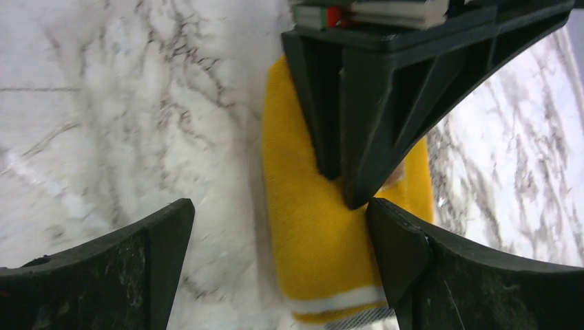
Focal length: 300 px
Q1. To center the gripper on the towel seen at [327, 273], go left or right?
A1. right

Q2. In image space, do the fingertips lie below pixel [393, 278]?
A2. no

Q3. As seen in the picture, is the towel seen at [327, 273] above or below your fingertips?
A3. below

